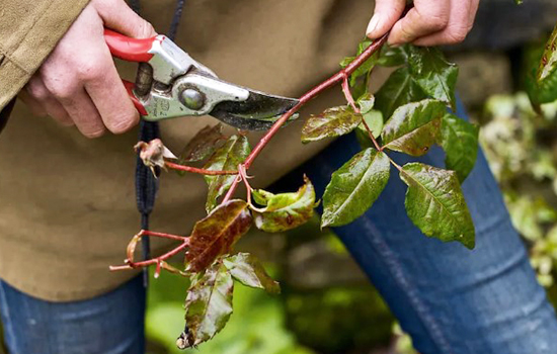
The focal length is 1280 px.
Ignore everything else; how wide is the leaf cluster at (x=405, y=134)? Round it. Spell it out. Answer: Five inches.
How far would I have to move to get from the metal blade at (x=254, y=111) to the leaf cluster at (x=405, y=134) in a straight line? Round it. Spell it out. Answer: Five inches.
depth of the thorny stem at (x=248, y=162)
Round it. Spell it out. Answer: Thirty-seven inches.
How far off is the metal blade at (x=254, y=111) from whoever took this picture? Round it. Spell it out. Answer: Forty inches.
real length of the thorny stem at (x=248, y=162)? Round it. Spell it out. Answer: Eleven inches.
